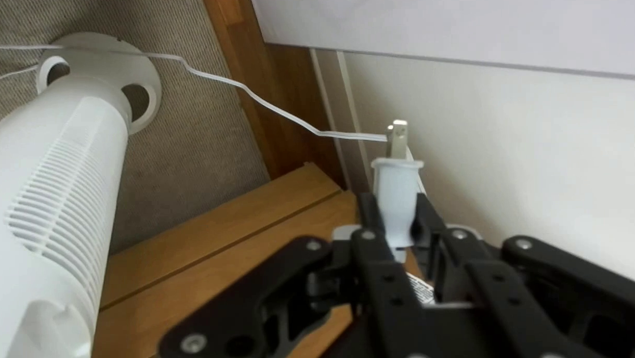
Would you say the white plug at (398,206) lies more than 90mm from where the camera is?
Yes
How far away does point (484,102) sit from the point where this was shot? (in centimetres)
58.4cm
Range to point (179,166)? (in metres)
1.123m
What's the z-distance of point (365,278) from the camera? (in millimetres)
97mm
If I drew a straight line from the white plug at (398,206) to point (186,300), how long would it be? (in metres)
0.755m
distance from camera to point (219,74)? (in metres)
1.083m
